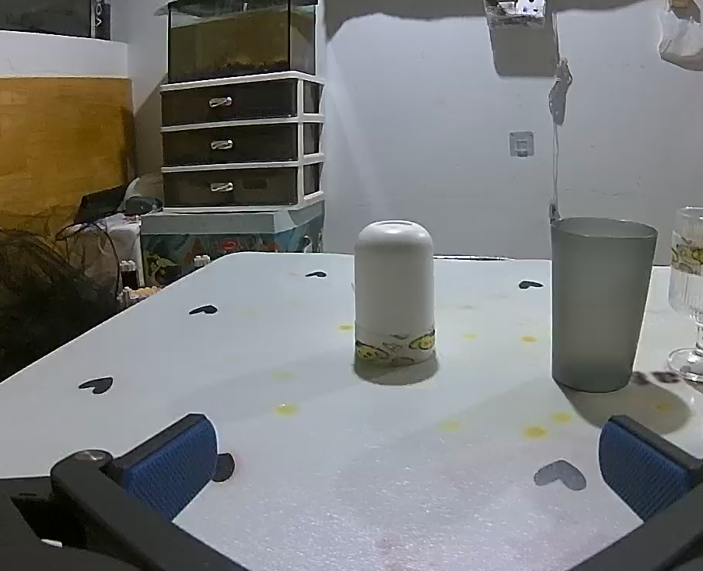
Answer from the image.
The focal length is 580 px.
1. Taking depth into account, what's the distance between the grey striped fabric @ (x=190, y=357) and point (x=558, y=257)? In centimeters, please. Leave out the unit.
Not in frame
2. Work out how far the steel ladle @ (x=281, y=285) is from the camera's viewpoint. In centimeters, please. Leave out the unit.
No steel ladle in view
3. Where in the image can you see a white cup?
(x=394, y=303)
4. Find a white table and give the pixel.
(x=379, y=488)
